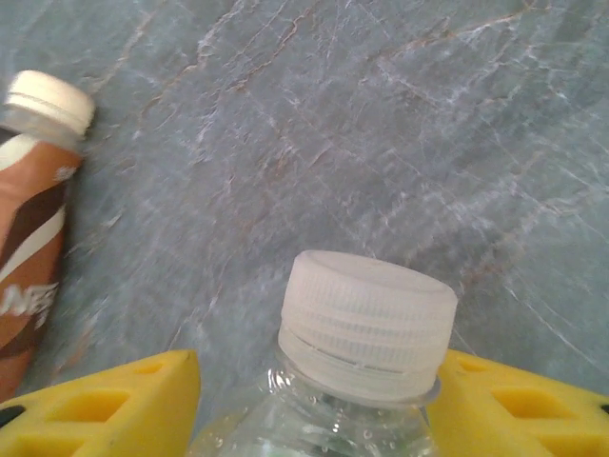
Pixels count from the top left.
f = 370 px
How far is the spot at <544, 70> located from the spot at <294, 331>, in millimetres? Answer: Around 113 millimetres.
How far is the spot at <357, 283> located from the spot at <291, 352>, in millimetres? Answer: Around 23 millimetres.
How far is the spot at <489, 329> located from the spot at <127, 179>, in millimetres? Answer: Around 166 millimetres.
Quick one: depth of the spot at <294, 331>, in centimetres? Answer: Close to 8.4 centimetres.
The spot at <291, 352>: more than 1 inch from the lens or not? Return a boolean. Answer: true
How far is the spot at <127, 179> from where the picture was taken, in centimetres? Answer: 17.8 centimetres.
